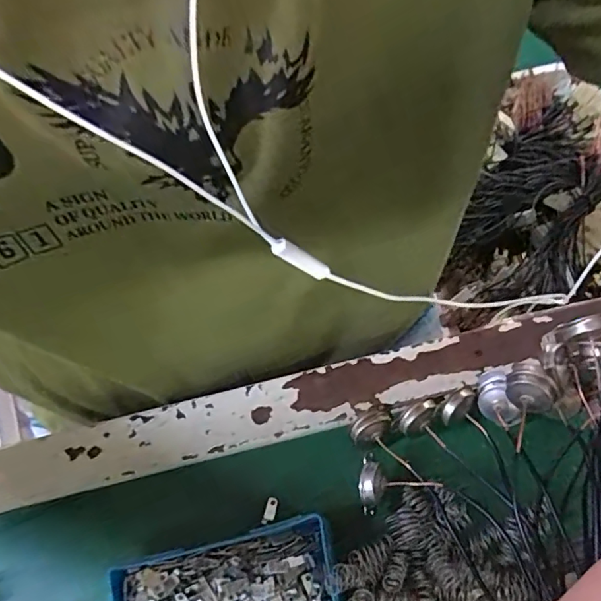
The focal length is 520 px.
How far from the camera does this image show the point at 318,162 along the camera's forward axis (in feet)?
0.852

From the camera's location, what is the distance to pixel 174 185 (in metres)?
0.257

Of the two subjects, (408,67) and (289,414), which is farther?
(289,414)

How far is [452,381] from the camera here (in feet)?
1.004

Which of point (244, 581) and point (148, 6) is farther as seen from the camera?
point (244, 581)

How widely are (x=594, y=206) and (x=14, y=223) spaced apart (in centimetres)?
67.1

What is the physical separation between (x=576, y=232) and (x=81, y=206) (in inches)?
25.41

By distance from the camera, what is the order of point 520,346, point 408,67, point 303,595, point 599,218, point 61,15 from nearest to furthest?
1. point 61,15
2. point 408,67
3. point 303,595
4. point 520,346
5. point 599,218

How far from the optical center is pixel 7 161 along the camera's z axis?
0.798 feet

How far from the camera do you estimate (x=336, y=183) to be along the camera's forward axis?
0.878 feet

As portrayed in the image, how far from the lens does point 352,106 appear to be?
242 mm

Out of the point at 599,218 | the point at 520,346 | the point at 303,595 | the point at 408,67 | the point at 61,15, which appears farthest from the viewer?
the point at 599,218

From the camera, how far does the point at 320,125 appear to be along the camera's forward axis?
247 mm

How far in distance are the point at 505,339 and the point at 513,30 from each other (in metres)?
0.163

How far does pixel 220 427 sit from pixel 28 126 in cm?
17.2

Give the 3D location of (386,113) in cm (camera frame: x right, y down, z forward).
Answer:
(4.1, -7.6, 24.6)

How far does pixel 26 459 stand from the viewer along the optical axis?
34.2 centimetres

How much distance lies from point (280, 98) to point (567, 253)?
606mm

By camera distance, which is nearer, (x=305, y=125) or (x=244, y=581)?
(x=305, y=125)

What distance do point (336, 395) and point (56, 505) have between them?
0.589 ft

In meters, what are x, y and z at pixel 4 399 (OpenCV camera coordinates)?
(-0.299, 0.116, 0.623)

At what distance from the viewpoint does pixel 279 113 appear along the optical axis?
0.762ft

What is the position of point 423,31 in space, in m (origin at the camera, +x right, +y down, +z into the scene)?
(0.050, -0.098, 0.220)
